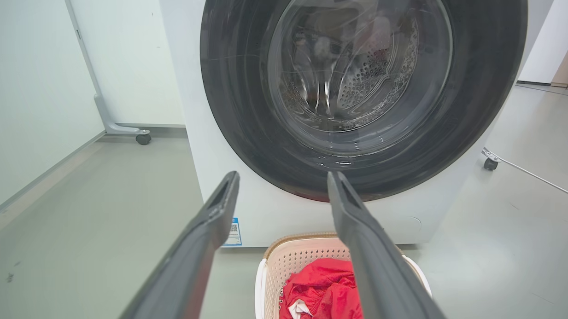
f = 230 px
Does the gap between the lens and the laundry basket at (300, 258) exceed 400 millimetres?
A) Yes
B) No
A
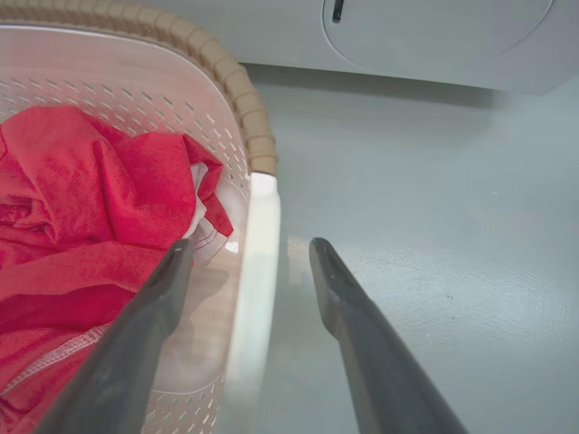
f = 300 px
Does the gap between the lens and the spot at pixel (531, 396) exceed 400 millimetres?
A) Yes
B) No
B
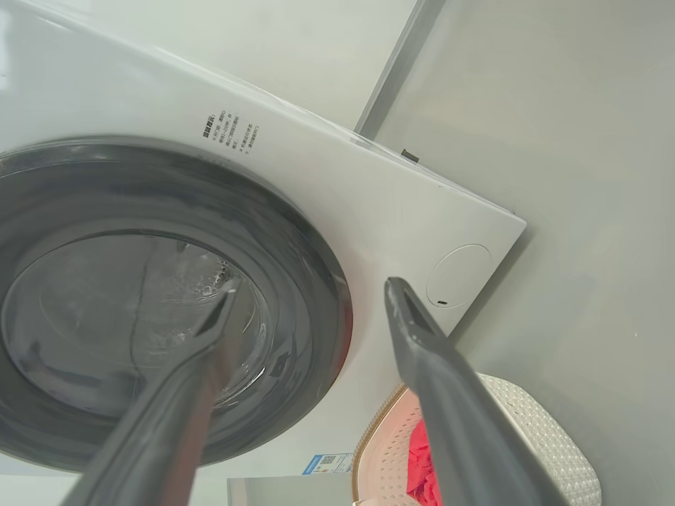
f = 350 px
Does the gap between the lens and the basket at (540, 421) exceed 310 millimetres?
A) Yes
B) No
A
